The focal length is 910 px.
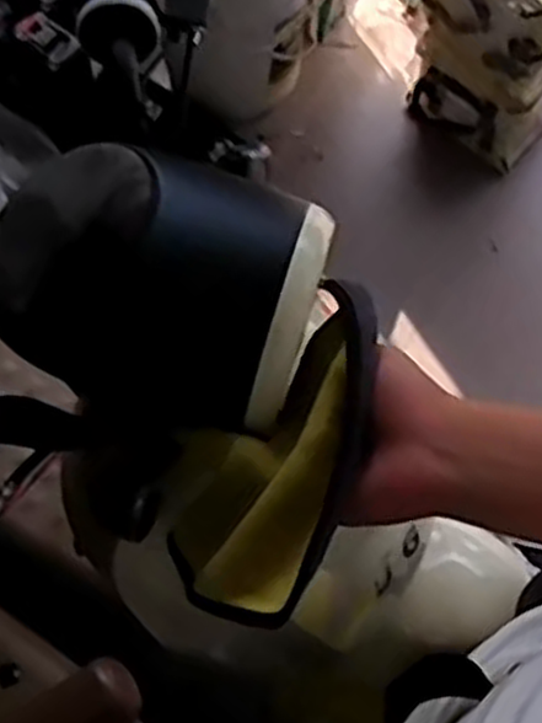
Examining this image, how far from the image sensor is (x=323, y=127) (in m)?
1.804

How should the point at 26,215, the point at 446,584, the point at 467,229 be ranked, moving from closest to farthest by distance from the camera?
the point at 26,215
the point at 446,584
the point at 467,229

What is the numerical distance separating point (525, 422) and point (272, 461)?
0.469 feet

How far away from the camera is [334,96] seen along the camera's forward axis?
1.828 meters

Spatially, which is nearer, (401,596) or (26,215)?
(26,215)

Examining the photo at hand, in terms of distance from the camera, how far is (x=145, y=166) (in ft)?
1.762

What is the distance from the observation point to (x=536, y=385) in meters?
1.801

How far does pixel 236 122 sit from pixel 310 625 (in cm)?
100.2

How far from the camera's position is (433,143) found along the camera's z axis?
181.3 centimetres

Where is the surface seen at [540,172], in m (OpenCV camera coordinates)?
(0.541, -0.378, 1.840)

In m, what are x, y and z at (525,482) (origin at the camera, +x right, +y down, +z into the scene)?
(0.129, 0.061, 0.461)

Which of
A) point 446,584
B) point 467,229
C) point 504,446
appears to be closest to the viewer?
point 504,446

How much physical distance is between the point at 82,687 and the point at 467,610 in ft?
2.279

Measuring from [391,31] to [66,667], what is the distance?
1.354 meters

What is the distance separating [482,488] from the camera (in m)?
0.470

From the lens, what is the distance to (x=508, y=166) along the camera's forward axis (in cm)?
175.6

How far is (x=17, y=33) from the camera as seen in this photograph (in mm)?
1549

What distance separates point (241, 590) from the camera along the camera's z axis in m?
0.516

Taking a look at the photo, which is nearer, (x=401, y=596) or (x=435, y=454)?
(x=435, y=454)

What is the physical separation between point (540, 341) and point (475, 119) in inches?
17.70

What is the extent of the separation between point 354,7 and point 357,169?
0.341m

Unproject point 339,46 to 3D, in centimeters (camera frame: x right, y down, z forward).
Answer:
(13.8, -63.1, 184.4)

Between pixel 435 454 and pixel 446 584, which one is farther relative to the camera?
pixel 446 584
